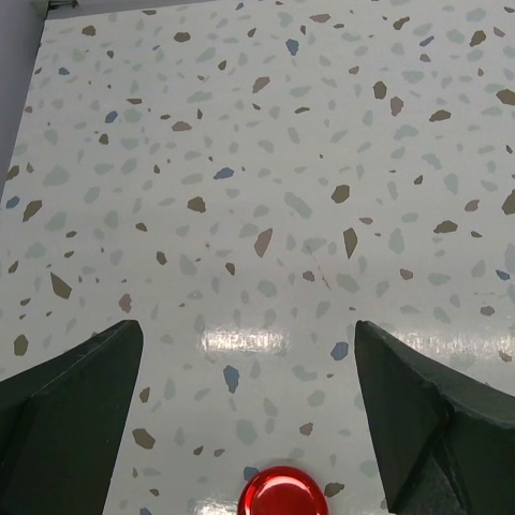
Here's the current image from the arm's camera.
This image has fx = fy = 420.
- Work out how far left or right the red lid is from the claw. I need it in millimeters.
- Right 16 millimeters
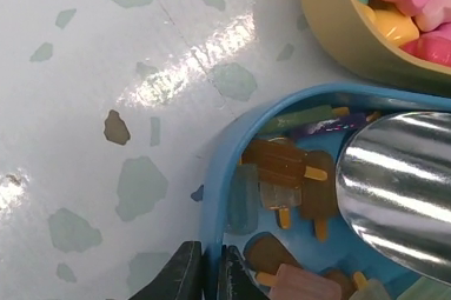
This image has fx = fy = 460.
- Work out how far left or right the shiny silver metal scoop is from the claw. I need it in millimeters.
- Right 71 millimeters
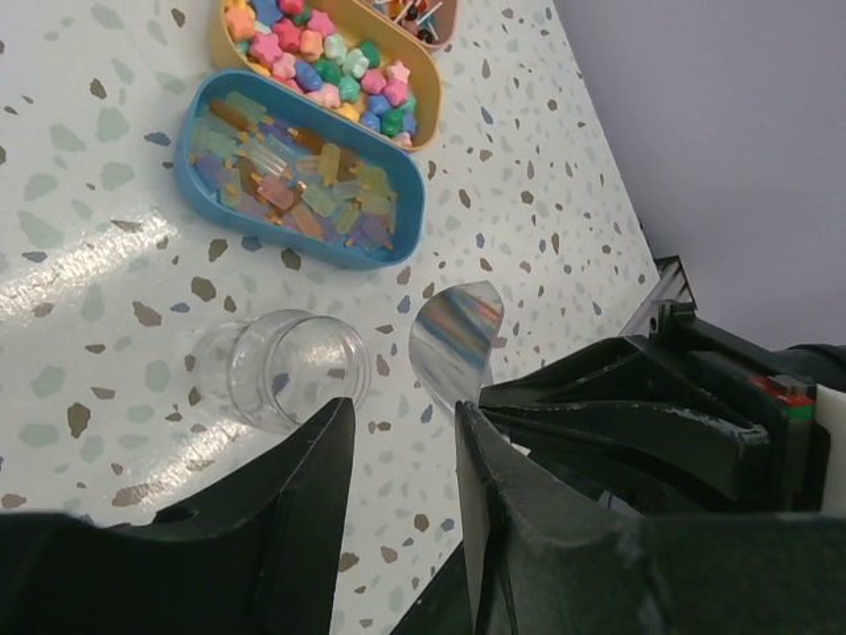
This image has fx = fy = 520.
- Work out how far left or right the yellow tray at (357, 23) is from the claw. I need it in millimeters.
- Left 51 millimeters
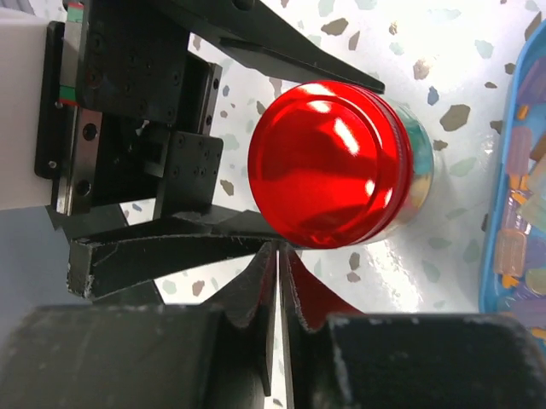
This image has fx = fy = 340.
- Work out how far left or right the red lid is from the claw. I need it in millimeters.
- Right 20 millimeters
